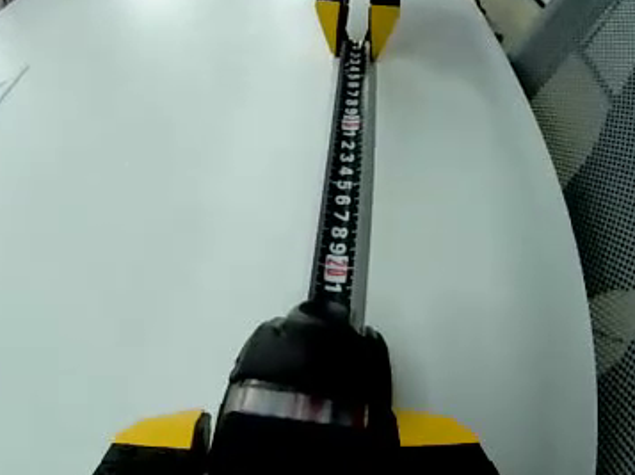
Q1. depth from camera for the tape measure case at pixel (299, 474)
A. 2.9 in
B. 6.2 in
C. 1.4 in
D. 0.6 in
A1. A

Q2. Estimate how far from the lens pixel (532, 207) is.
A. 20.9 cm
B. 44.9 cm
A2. A

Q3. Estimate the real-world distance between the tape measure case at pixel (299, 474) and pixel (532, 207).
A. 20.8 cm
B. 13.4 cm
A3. A

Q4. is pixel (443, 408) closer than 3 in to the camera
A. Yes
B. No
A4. B

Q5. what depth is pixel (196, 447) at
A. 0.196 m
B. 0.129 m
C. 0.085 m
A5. C

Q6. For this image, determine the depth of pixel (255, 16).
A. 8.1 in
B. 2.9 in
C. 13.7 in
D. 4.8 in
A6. C

